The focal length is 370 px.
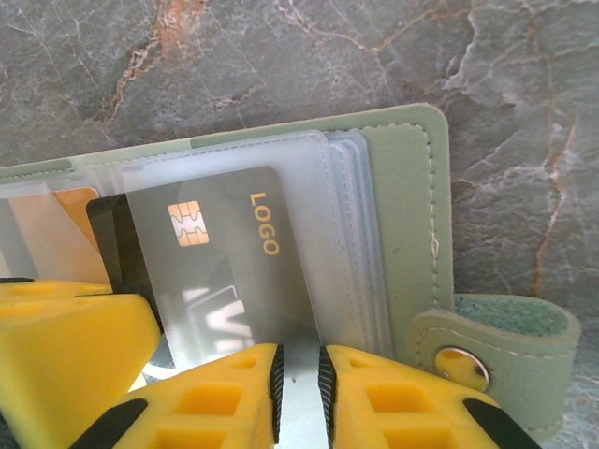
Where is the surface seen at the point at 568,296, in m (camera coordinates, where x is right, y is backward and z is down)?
(0.054, -0.074, 0.015)

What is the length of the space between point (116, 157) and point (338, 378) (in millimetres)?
79

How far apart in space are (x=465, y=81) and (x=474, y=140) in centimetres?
1.1

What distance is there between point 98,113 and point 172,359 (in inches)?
2.80

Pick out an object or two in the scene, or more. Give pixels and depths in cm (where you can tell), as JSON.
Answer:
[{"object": "dark card", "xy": [220, 257], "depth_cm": 8.7}, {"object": "clear pocket", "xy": [318, 179]}]

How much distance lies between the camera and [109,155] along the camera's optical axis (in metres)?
0.100

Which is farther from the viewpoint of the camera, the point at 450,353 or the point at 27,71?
the point at 27,71

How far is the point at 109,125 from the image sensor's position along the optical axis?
99mm

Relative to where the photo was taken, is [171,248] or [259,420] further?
[171,248]

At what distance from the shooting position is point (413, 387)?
0.228ft

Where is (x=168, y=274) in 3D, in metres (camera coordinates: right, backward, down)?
(-0.034, -0.092, 0.013)

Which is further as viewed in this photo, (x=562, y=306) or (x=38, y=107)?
(x=38, y=107)

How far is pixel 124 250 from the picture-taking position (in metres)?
0.093

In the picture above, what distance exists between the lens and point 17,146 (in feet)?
0.376

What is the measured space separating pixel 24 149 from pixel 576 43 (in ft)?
0.471

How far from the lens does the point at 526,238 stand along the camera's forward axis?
2.87 inches

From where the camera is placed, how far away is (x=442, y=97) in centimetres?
7.0

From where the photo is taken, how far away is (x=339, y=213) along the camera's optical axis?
7.5cm
